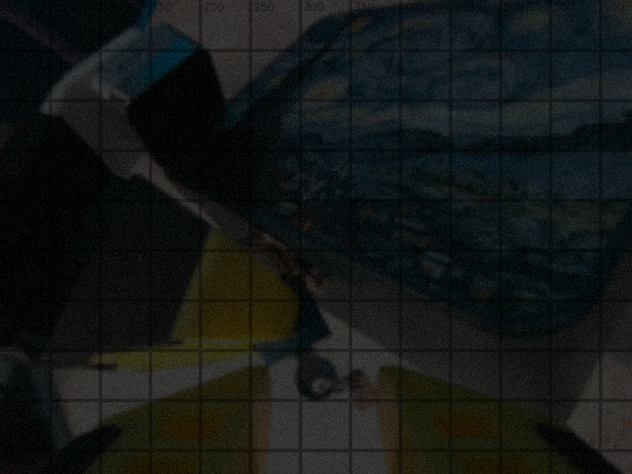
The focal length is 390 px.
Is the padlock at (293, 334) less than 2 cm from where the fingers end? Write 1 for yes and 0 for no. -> 0
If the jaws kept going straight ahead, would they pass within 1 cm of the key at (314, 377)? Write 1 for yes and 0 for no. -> 0
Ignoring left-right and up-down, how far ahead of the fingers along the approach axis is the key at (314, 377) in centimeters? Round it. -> Along the gripper's pointing direction, the key at (314, 377) lies ahead of the fingertips by 3 cm.
